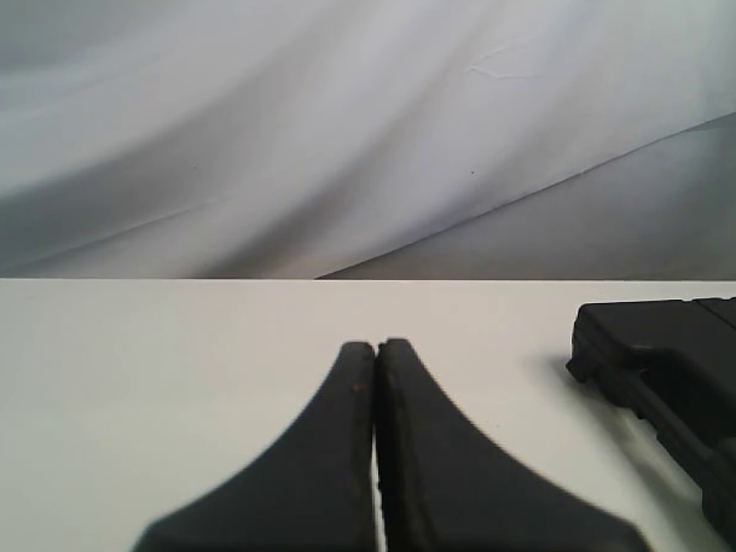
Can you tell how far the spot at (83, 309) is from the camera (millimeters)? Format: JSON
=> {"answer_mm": 644}
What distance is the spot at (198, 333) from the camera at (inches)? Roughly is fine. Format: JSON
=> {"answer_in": 23}
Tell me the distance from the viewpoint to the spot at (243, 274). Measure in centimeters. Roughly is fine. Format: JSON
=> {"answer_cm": 99}
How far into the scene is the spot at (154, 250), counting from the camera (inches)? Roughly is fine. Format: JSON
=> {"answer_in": 38}
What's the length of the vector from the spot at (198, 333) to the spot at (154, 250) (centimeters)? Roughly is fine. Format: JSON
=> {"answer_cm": 42}
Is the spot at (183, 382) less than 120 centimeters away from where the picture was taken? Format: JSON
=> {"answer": true}
